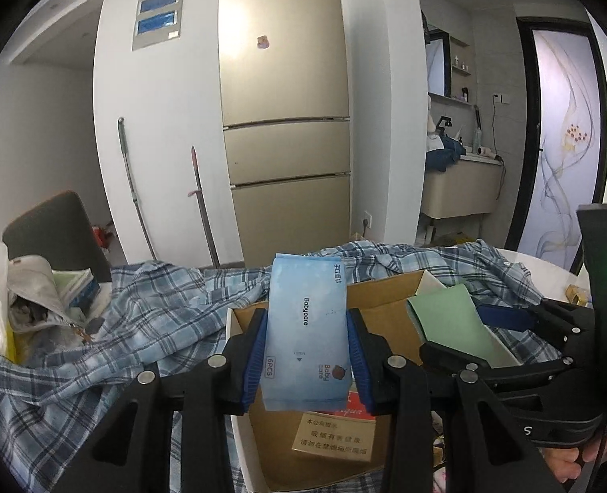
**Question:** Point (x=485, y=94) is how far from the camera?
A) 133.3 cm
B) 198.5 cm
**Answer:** A) 133.3 cm

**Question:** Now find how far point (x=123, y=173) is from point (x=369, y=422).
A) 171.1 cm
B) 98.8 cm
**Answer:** A) 171.1 cm

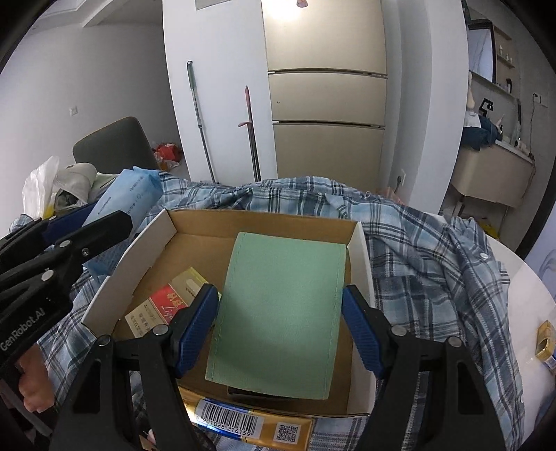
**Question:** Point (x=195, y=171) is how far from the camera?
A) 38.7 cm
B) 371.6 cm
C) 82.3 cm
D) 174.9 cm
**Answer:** D) 174.9 cm

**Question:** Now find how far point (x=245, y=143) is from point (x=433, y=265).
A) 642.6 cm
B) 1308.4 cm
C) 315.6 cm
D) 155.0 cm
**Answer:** D) 155.0 cm

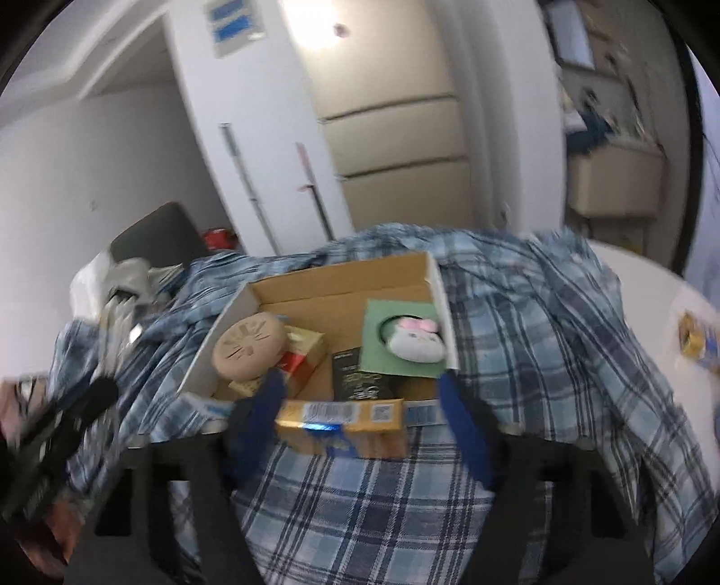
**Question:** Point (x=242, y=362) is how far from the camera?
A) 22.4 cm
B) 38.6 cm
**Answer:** A) 22.4 cm

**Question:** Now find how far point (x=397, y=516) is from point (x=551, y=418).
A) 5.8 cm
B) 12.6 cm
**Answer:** B) 12.6 cm

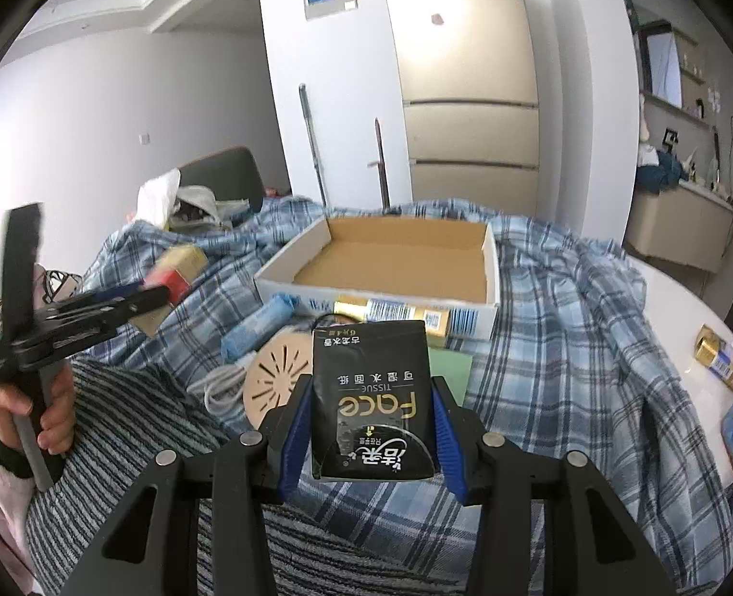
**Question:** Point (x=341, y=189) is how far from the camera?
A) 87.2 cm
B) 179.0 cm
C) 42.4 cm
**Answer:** B) 179.0 cm

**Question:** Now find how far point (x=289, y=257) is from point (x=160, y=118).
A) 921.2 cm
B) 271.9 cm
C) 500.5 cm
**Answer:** B) 271.9 cm

